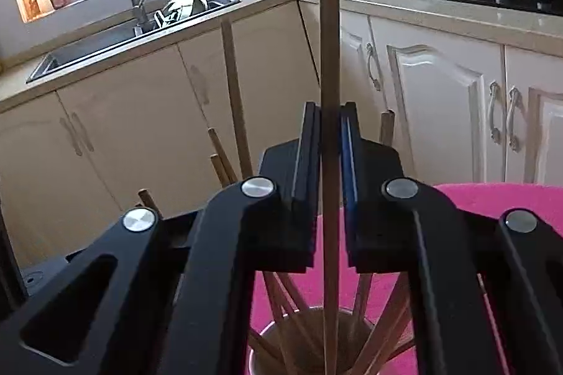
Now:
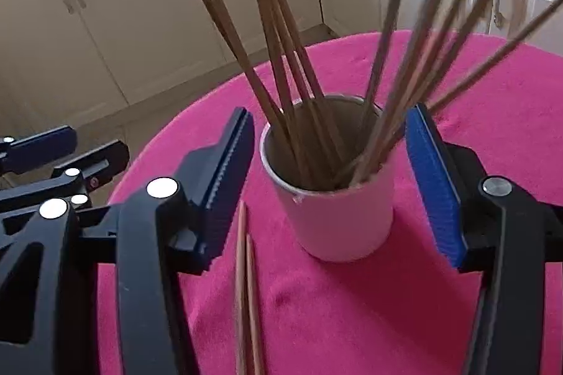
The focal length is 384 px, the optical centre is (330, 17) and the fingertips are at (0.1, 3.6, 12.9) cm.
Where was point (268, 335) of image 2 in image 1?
out of view
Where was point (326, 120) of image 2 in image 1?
[315, 331]
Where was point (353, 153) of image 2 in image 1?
[344, 365]
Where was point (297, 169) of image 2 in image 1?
out of view
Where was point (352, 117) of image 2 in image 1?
[344, 325]
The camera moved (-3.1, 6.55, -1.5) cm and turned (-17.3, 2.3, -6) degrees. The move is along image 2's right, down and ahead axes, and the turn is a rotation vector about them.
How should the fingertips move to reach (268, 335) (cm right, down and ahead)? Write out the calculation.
Same point in image 1: out of view, so can't triangulate
Depth ≈ 19.5 cm
Right of the camera ≈ -4.3 cm
Down from the camera ≈ 22.2 cm
From the fingertips = (right, down, depth) − fingertips = (-4.3, 22.2, 19.5) − (0.1, 3.6, 12.9) = (-4.4, 18.6, 6.6) cm
Would closing now pinch that exact spot? no
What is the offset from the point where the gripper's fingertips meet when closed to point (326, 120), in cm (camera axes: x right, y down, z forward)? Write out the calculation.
Same point in image 1: (315, 331)
Lens distortion: too large to triangulate
Depth ≈ 24.2 cm
Right of the camera ≈ -0.3 cm
Down from the camera ≈ 6.7 cm
From the fingertips = (right, down, depth) − fingertips = (-0.3, 6.7, 24.2) − (0.1, 3.6, 12.9) = (-0.4, 3.1, 11.3) cm
Would closing now pinch that exact spot? no
